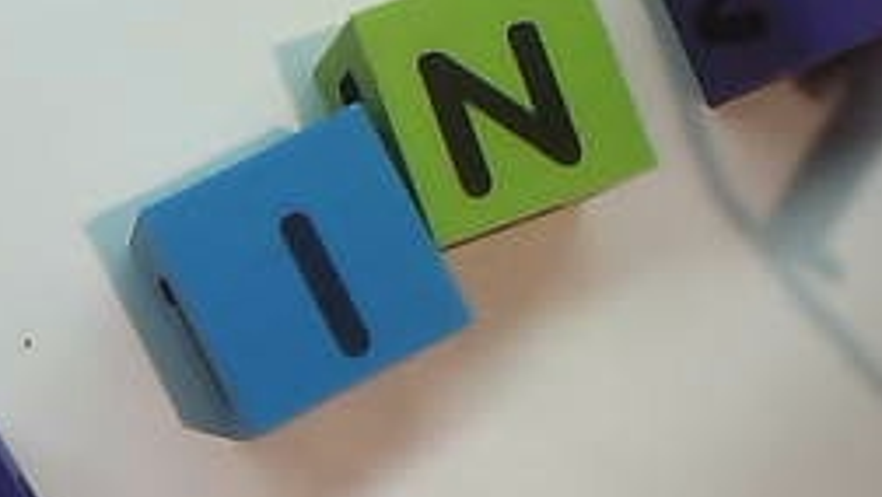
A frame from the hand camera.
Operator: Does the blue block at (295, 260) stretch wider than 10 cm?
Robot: No
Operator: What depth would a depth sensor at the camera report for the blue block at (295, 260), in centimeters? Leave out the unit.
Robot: 31.3
